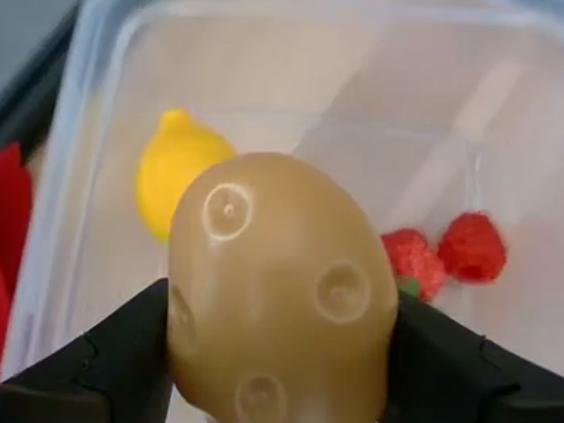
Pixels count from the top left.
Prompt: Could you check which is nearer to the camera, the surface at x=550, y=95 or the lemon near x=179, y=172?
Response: the lemon near x=179, y=172

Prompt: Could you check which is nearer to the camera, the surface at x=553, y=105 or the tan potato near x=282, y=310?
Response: the tan potato near x=282, y=310

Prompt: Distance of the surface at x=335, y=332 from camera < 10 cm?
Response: yes

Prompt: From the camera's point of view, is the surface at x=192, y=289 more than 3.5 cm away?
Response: yes

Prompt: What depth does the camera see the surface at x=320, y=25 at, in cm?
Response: 22.0 cm

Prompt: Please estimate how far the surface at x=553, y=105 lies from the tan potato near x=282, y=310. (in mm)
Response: 186 mm

